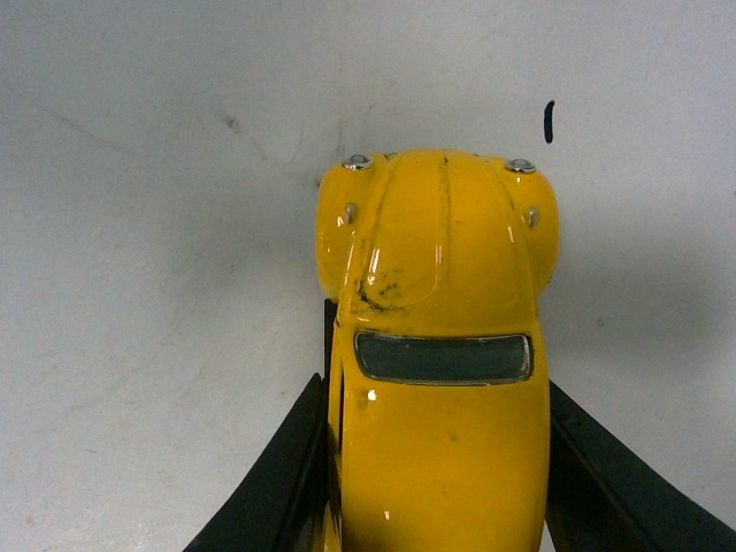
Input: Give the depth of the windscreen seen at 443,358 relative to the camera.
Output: The depth is 7.6 cm.
